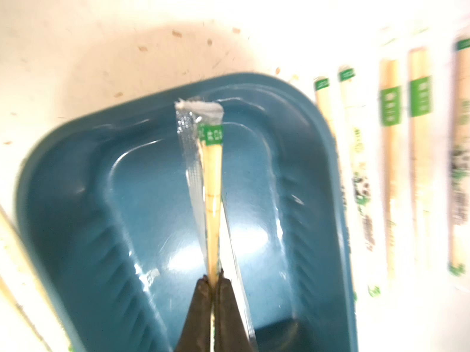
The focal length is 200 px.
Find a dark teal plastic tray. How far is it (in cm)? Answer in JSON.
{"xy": [107, 224], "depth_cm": 15.2}
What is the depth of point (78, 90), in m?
0.143
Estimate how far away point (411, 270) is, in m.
0.195
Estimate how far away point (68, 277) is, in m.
0.116
